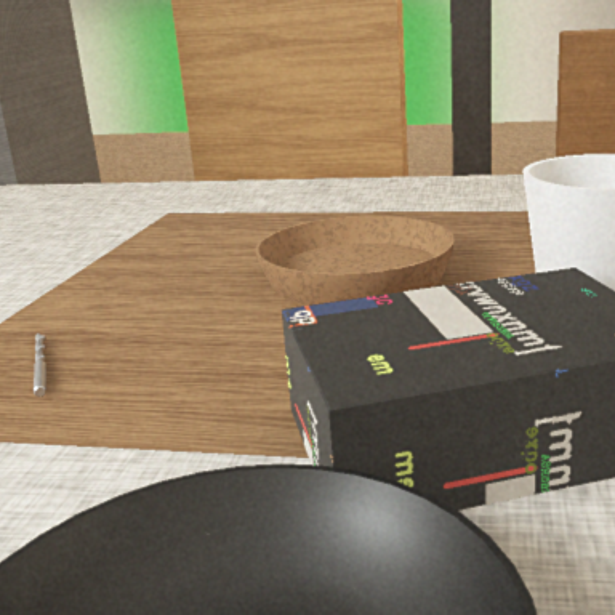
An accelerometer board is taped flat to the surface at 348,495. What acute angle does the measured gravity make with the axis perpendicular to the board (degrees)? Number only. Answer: 55
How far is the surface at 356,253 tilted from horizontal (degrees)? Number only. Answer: 0
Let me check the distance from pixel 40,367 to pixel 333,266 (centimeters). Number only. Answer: 21.6
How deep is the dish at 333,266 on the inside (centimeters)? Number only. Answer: 2.0
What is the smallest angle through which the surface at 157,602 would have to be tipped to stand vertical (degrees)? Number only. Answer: 60
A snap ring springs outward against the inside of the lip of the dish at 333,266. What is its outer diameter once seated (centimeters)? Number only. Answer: 13.5
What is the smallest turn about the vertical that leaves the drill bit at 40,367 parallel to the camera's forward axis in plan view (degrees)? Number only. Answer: 14
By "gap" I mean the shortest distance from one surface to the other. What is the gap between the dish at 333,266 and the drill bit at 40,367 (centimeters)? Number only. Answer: 14.3
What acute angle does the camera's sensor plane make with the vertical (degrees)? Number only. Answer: 21
